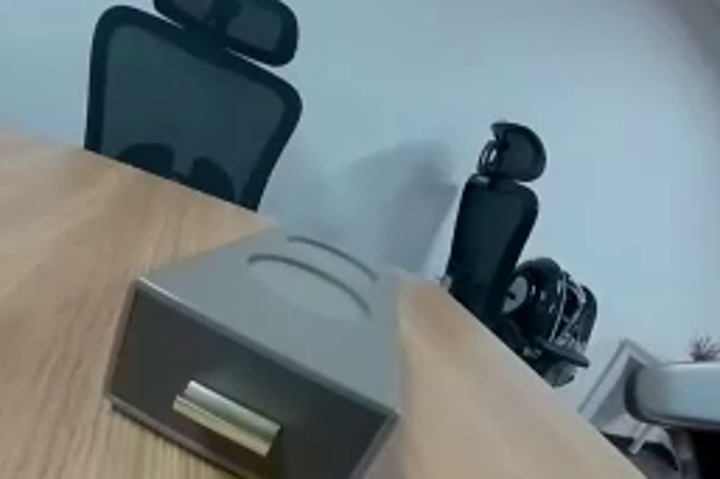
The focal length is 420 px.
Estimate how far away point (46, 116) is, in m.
1.237
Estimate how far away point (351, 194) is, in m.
1.535
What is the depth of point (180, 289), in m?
0.173
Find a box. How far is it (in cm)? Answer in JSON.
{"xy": [259, 337], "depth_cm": 16.4}
